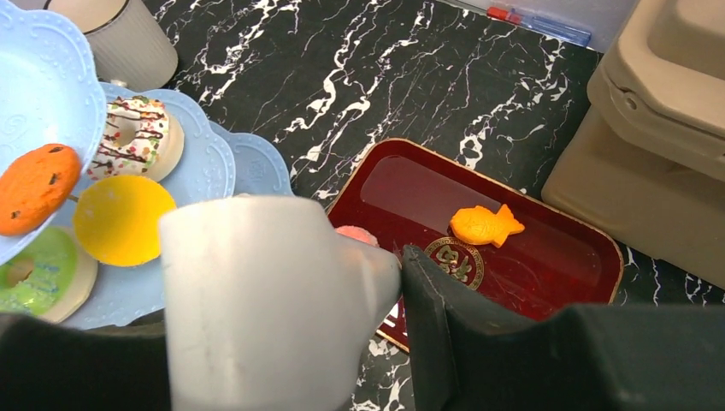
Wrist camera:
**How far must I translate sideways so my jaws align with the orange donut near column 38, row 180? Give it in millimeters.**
Left by 124 millimeters.

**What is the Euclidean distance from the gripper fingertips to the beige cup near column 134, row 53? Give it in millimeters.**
376 millimeters.

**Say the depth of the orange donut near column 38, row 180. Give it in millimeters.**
150 millimeters.

